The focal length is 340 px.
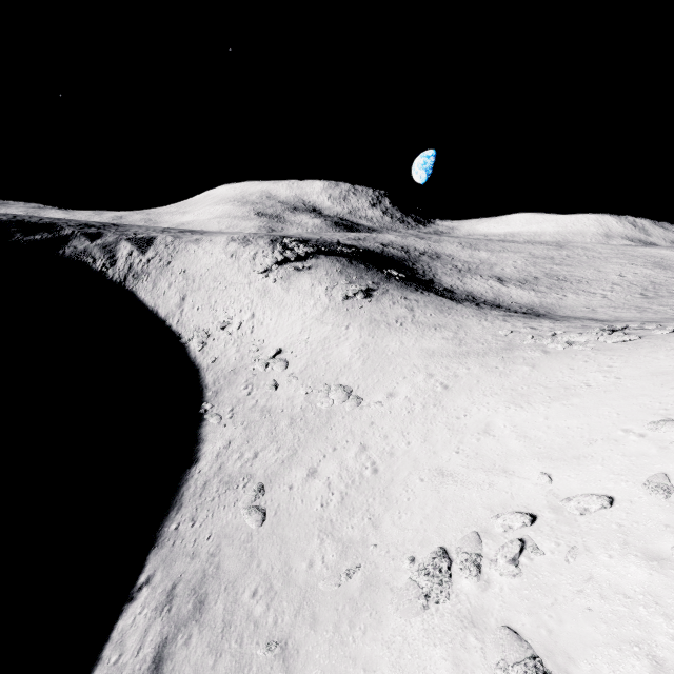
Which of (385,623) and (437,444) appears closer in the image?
(385,623)

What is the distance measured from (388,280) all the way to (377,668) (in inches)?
1656

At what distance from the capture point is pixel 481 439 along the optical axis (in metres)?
16.3

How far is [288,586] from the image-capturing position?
500 inches

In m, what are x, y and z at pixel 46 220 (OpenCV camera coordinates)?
(-45.93, -18.42, 53.34)

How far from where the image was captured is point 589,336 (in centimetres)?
2191

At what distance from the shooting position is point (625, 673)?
6.64 m

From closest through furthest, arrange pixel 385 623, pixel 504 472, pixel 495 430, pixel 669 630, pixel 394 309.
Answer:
pixel 669 630 < pixel 385 623 < pixel 504 472 < pixel 495 430 < pixel 394 309

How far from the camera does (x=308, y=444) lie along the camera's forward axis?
2209 centimetres

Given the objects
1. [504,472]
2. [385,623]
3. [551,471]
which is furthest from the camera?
[504,472]

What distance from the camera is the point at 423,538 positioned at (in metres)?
12.4

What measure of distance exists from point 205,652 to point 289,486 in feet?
26.9

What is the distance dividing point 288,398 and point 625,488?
22193 millimetres

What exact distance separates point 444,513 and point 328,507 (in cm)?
581

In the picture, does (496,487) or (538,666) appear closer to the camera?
(538,666)

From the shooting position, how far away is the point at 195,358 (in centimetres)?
3647

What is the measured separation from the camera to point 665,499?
9.51m

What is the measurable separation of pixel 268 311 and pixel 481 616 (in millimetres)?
35910

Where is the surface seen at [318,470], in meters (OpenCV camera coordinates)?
(-1.06, 7.68, 19.44)

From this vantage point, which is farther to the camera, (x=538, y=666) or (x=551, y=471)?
(x=551, y=471)

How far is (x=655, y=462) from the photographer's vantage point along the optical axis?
10789 millimetres

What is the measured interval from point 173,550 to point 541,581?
1517cm

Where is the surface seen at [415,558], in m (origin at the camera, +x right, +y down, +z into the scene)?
(2.73, 7.70, 11.71)
